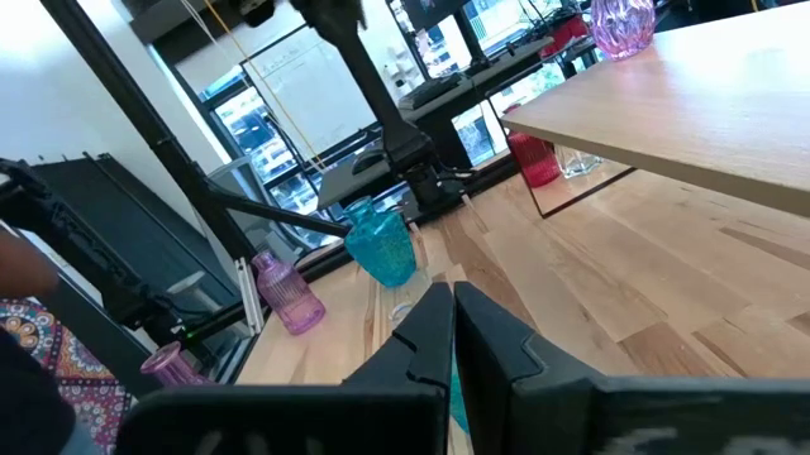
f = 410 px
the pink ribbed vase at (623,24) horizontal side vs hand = right
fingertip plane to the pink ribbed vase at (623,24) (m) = 0.363
